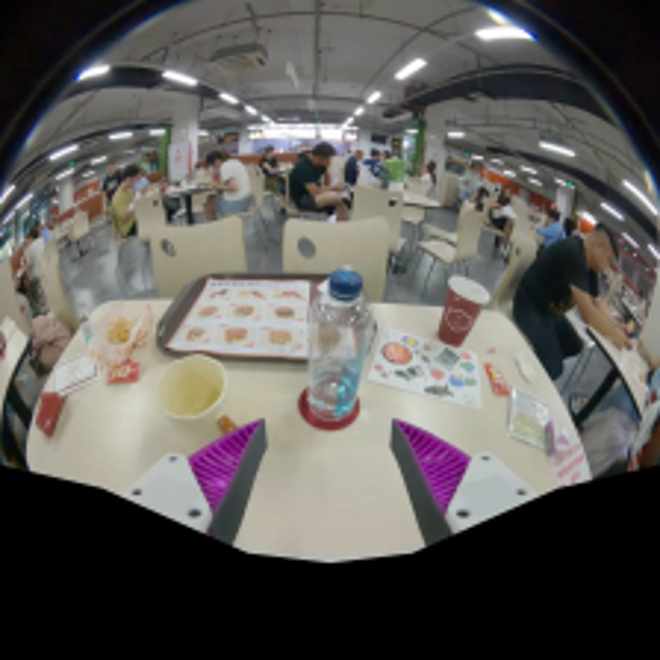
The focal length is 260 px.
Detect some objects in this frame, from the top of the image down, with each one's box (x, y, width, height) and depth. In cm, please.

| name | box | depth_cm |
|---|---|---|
| beige chair | [351, 186, 56, 70] | 156.6 |
| beige chair | [136, 194, 32, 45] | 157.5 |
| beige chair | [418, 209, 65, 89] | 160.6 |
| beige chair | [150, 215, 98, 83] | 70.6 |
| beige chair | [283, 218, 106, 85] | 77.1 |
| beige chair | [492, 239, 44, 79] | 108.5 |
| clear plastic water bottle | [306, 268, 68, 153] | 23.4 |
| brown serving tray | [156, 274, 174, 88] | 47.9 |
| red paper cup | [439, 277, 50, 71] | 41.4 |
| white paper menu | [168, 277, 141, 82] | 49.7 |
| red sauce packet | [106, 359, 32, 24] | 35.2 |
| red sauce packet | [483, 362, 27, 33] | 42.3 |
| red round coaster | [298, 389, 61, 41] | 35.4 |
| clear plastic packet | [510, 389, 41, 65] | 34.6 |

